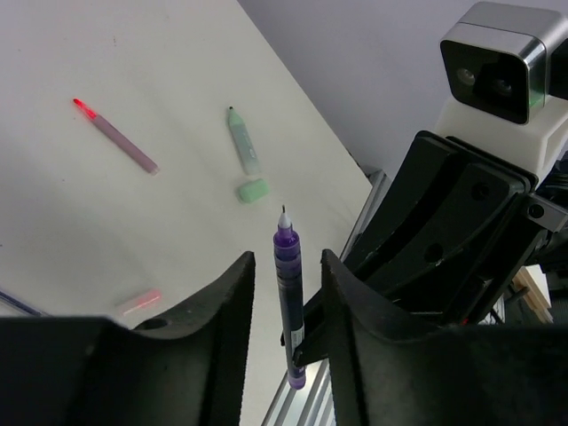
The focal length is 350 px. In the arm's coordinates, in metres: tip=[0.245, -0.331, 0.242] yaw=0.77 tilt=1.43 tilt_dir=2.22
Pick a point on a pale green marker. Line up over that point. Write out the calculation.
Pale green marker: pixel (249, 160)
Going straight down, the gripper lands at: (112, 333)
Error right in the picture ≈ 0.121 m
Error up in the picture ≈ 0.242 m
Picture right, in the arm's axes = (cos(yaw), sin(yaw)) = (cos(0.77), sin(0.77)) = (0.718, 0.696)
Picture up, in the arm's axes = (-sin(yaw), cos(yaw)) = (-0.696, 0.718)
Move = error right × picture right + error up × picture up = 0.121 × (0.718, 0.696) + 0.242 × (-0.696, 0.718) = (-0.082, 0.258) m
Target = tip + move = (0.245, -0.331) + (-0.082, 0.258) = (0.163, -0.073) m
Distance to move = √((-0.082)² + 0.258²) = 0.271 m
Lined up to begin with (within 0.02 m)? 0.271 ≥ 0.02, so no
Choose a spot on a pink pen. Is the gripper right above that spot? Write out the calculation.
Pink pen: pixel (133, 151)
Going straight down, the gripper lands at: (112, 333)
Error right in the picture ≈ -0.025 m (as if seen from straight overhead; perspective puts the point's pixel right of the landing spot)
Error up in the picture ≈ 0.181 m
Picture right, in the arm's axes = (cos(yaw), sin(yaw)) = (cos(0.77), sin(0.77)) = (0.718, 0.696)
Picture up, in the arm's axes = (-sin(yaw), cos(yaw)) = (-0.696, 0.718)
Move = error right × picture right + error up × picture up = -0.025 × (0.718, 0.696) + 0.181 × (-0.696, 0.718) = (-0.144, 0.113) m
Target = tip + move = (0.245, -0.331) + (-0.144, 0.113) = (0.101, -0.218) m
Distance to move = √((-0.144)² + 0.113²) = 0.183 m
Lined up (within 0.02 m)? 0.183 ≥ 0.02, so no
